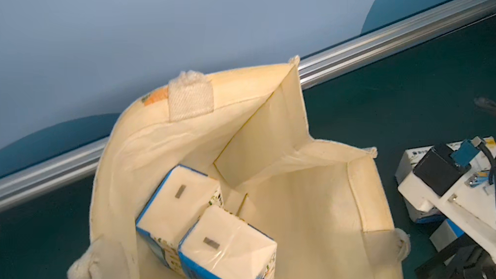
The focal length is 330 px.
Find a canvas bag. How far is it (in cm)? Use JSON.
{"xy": [307, 264], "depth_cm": 41.6}
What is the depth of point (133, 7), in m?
0.410
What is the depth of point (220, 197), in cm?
41.4
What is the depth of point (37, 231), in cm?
51.2
